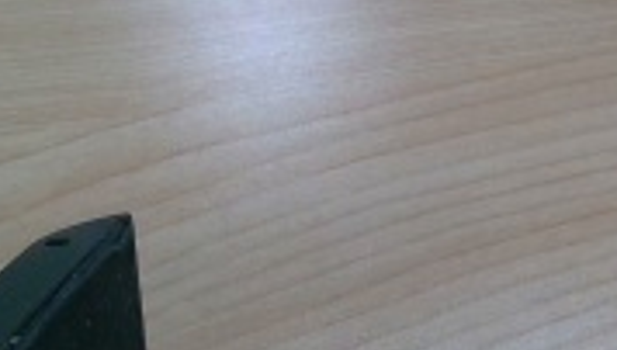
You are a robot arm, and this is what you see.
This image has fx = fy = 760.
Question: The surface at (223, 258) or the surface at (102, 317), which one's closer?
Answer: The surface at (102, 317) sits closer.

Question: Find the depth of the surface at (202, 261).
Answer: I'd say 0.142 meters.

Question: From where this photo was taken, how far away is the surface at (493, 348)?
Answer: The depth is 0.133 meters.

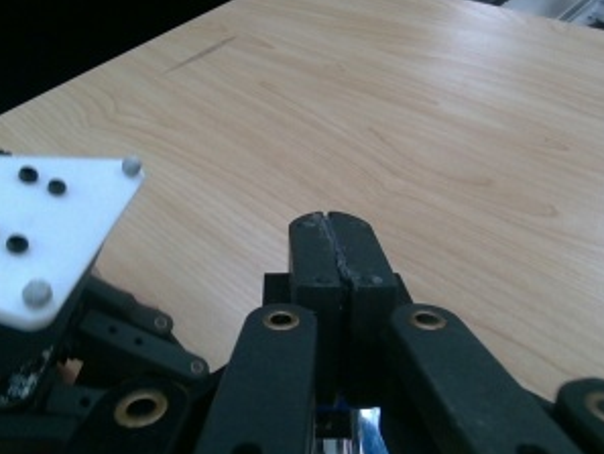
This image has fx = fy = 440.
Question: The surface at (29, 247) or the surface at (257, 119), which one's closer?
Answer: The surface at (29, 247) sits closer.

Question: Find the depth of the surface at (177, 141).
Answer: I'd say 0.344 meters.

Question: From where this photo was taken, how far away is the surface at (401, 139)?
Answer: The depth is 0.324 meters.

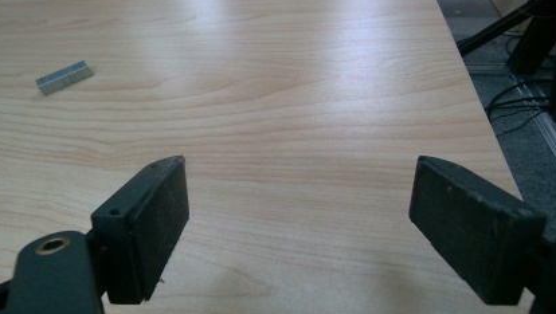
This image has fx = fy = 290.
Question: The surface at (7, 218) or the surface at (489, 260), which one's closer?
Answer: The surface at (489, 260) sits closer.

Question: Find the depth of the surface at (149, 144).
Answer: I'd say 0.169 meters.

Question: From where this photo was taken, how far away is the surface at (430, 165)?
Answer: The depth is 0.086 meters.

